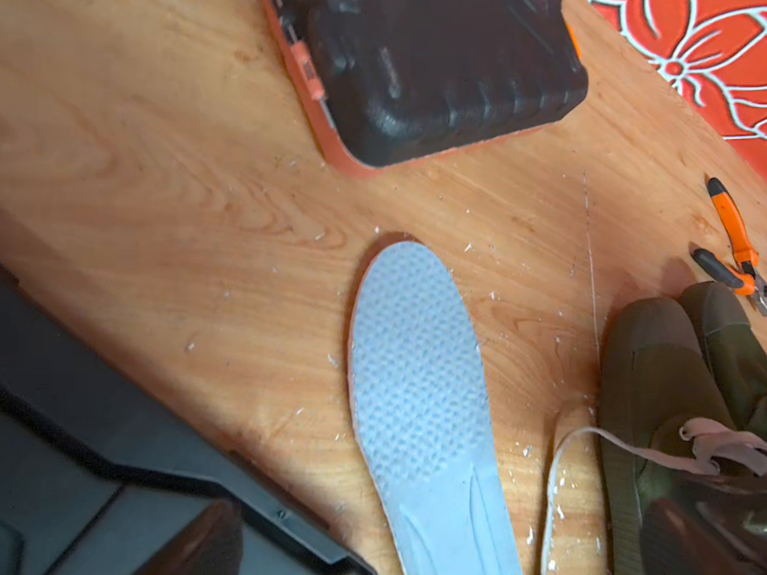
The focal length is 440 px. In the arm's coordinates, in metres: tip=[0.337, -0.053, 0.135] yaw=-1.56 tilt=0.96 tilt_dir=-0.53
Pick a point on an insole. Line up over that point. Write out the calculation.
Insole: pixel (428, 436)
Going straight down, the gripper lands at: (271, 471)
Error right in the image: about 0.076 m
Error up in the image: about 0.012 m
Image right, in the arm's axes = (cos(yaw), sin(yaw)) = (cos(-1.56), sin(-1.56)) = (0.011, -1.000)
Image up, in the arm's axes = (-sin(yaw), cos(yaw)) = (1.000, 0.011)
Move = error right * image right + error up * image up = 0.076 * (0.011, -1.000) + 0.012 * (1.000, 0.011) = (0.013, -0.076) m
New position = tip + move = (0.337, -0.053) + (0.013, -0.076) = (0.350, -0.129) m
Distance to move = sqrt(0.013^2 + (-0.076)^2) = 0.077 m
Lined up before moving (within 0.02 m)? 0.077 >= 0.02, so no
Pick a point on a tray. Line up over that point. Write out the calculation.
Tray: pixel (4, 436)
Going straight down, the gripper lands at: (271, 471)
Error right in the image: about -0.084 m
Error up in the image: about 0.015 m
Image right, in the arm's axes = (cos(yaw), sin(yaw)) = (cos(-1.56), sin(-1.56)) = (0.011, -1.000)
Image up, in the arm's axes = (-sin(yaw), cos(yaw)) = (1.000, 0.011)
Move = error right * image right + error up * image up = -0.084 * (0.011, -1.000) + 0.015 * (1.000, 0.011) = (0.014, 0.084) m
New position = tip + move = (0.337, -0.053) + (0.014, 0.084) = (0.351, 0.031) m
Distance to move = sqrt(0.014^2 + 0.084^2) = 0.085 m
Lined up before moving (within 0.02 m)? 0.085 >= 0.02, so no
